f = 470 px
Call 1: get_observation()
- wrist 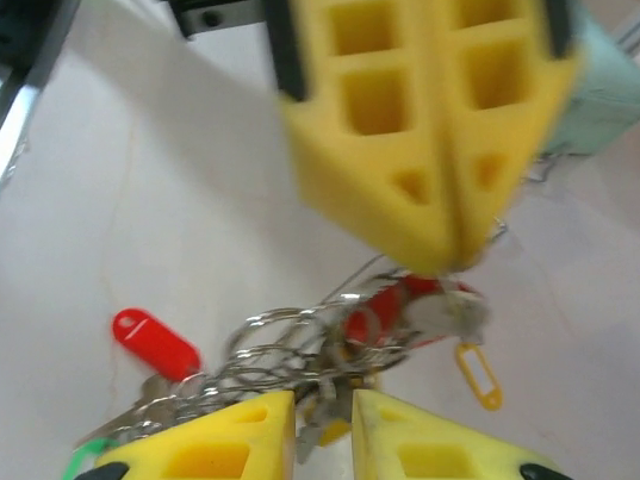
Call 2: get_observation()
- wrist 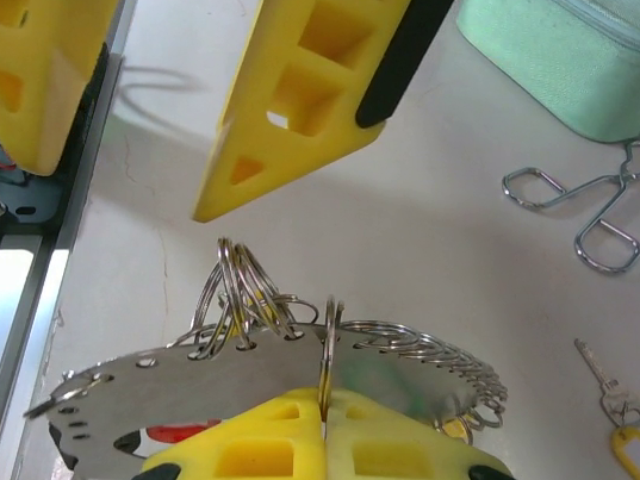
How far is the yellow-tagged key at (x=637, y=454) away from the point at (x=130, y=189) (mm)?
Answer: About 324 mm
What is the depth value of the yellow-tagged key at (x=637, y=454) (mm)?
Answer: About 234 mm
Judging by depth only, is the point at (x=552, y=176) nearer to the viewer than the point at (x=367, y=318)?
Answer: No
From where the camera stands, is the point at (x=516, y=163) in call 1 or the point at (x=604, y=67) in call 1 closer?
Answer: The point at (x=516, y=163) in call 1
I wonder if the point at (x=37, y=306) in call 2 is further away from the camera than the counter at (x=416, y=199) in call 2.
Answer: No
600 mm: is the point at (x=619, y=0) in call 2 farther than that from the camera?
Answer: No
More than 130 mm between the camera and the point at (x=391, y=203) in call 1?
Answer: No
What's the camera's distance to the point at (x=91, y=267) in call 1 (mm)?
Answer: About 237 mm
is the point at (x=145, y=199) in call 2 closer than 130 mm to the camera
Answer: No
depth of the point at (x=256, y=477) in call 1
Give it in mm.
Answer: About 61 mm
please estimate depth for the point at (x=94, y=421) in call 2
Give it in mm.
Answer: About 101 mm
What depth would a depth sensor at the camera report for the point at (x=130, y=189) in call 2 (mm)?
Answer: About 302 mm
